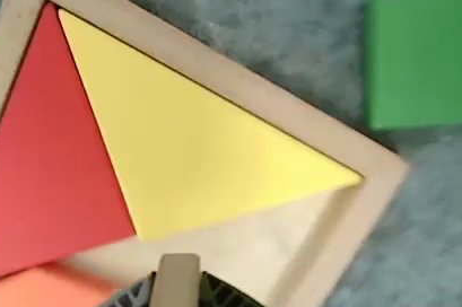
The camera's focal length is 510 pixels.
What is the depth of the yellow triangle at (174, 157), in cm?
15.0
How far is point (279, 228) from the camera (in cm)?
16.1
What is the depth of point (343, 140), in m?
0.15
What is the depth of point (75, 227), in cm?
15.5
